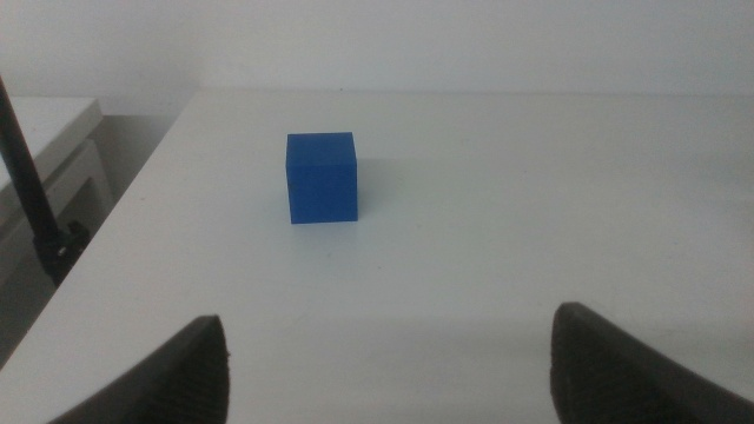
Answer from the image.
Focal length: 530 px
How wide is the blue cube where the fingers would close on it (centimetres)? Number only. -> 4.9
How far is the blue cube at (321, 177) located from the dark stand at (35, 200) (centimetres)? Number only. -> 24.7
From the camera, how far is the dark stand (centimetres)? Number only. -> 43.8
